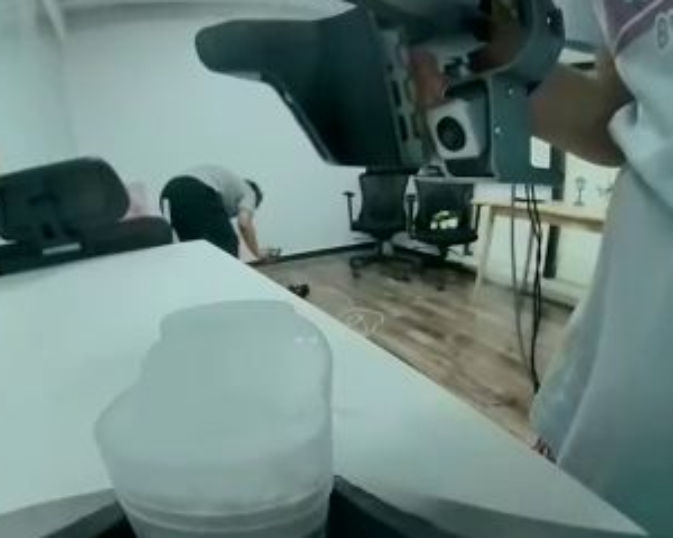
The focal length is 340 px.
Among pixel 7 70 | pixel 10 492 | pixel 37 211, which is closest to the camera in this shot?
pixel 10 492

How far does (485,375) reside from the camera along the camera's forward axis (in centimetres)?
167.3

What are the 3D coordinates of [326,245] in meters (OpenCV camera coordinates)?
(-0.107, -0.265, 3.881)

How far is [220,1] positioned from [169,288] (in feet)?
11.96

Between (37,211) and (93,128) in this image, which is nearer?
(37,211)

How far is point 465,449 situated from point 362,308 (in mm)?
2321

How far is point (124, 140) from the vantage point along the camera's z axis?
8.382 ft

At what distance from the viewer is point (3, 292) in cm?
41.0

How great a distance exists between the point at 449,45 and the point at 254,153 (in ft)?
11.13

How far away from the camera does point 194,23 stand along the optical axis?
2736 millimetres

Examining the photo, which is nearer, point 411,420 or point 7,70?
point 411,420

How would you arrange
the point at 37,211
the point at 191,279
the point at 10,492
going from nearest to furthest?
the point at 10,492
the point at 191,279
the point at 37,211

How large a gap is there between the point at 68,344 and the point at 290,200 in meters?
3.42

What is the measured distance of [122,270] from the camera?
20.58 inches

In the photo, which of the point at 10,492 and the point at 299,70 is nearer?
the point at 10,492

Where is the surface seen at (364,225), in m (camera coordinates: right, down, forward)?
(0.271, -0.417, 3.347)

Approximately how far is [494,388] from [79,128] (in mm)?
3510

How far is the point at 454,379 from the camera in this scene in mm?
1629

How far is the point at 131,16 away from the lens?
2.41 meters

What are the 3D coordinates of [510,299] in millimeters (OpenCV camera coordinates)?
(1402, 214, 2739)

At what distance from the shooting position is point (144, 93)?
2.60 metres

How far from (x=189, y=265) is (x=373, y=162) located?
42.3cm

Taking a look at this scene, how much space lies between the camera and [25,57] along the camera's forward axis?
3.667 feet
